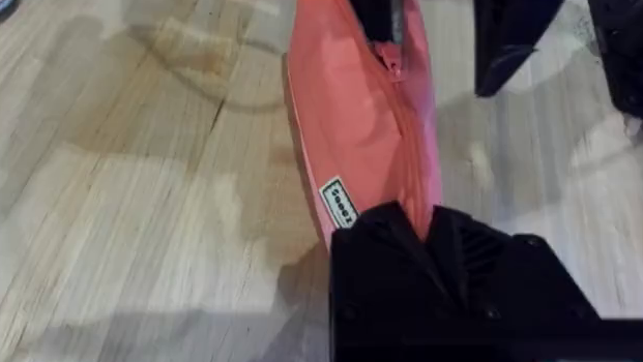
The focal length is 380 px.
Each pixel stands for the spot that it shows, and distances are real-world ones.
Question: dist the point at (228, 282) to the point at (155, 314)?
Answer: ~1.7 inches

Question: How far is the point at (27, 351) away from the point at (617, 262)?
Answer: ~16.5 inches

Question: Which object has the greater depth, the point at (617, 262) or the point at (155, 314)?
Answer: the point at (617, 262)

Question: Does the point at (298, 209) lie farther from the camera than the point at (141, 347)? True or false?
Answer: true

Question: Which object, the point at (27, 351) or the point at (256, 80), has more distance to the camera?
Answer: the point at (256, 80)

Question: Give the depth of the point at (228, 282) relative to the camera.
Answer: ~9.2 inches

